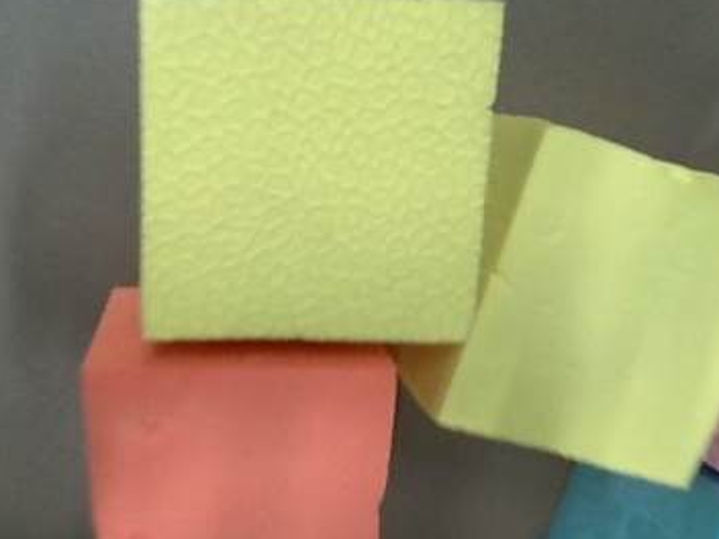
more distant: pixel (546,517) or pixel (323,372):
pixel (546,517)
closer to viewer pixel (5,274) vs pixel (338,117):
pixel (338,117)
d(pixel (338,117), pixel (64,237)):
3.6 in
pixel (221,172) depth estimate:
5.1 in
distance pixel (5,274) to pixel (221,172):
3.6 in
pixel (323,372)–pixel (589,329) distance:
2.1 in
